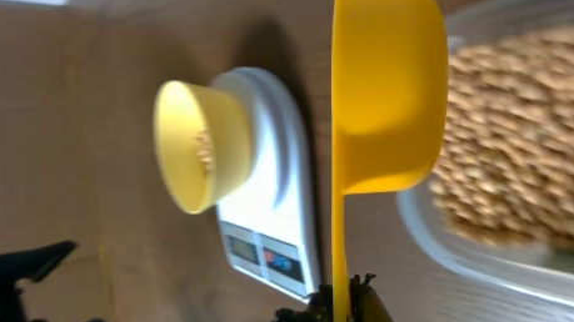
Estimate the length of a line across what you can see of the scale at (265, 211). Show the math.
Actual size ≈ 21.9 cm
Edges: (254, 68), (271, 287)
Apparent size = √((271 − 254)² + (287 − 68)²) = 220 px
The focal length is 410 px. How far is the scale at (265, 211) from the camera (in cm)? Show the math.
Distance = focal length × actual size / apparent size = 410 × 21.9 / 220 = 40.8 cm
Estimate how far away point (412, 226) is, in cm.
19.7
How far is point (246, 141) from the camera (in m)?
0.350
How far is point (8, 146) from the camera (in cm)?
89.7
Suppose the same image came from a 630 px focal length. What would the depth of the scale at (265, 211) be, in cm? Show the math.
Distance = focal length × actual size / apparent size = 630 × 21.9 / 220 = 62.7 cm
